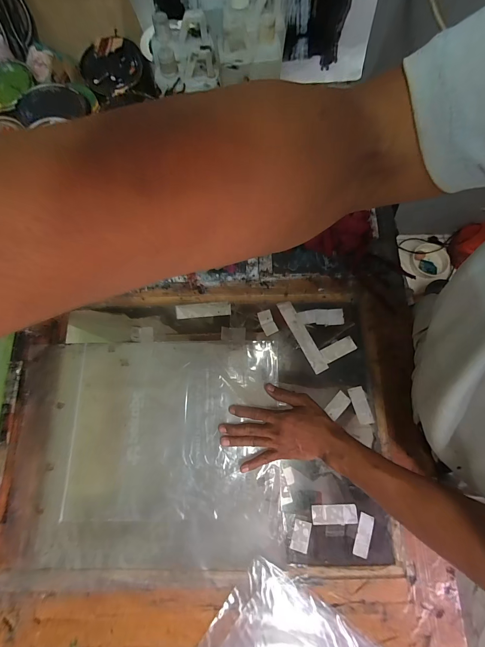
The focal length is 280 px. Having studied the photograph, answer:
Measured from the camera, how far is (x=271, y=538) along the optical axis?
0.431 metres

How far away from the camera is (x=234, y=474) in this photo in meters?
0.455

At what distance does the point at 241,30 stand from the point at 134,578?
0.809 metres

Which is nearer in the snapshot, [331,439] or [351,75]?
[331,439]

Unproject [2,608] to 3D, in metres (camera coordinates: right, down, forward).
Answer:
(-0.347, 0.412, 0.410)

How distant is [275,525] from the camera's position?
43.6 cm

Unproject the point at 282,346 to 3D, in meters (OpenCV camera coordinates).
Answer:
(0.072, 0.041, 0.508)

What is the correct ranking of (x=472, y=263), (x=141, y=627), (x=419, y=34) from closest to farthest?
(x=472, y=263), (x=141, y=627), (x=419, y=34)

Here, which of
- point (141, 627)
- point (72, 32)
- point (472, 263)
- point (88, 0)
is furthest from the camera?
point (72, 32)

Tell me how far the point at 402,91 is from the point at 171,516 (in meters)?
0.545

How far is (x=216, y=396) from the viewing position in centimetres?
48.7

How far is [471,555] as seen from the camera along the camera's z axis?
300 millimetres

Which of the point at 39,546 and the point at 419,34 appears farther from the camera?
the point at 419,34

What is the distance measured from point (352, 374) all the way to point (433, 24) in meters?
0.775

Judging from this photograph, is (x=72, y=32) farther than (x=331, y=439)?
Yes

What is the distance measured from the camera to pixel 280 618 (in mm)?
404

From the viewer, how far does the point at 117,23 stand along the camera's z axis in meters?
0.515

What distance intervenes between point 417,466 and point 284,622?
0.982ft

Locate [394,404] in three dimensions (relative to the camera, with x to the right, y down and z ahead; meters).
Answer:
(0.263, 0.140, 0.491)

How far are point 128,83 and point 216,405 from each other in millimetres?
544

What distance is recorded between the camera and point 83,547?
1.415 ft

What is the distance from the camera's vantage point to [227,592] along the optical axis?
41.4cm

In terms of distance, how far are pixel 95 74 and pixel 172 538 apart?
2.424 ft
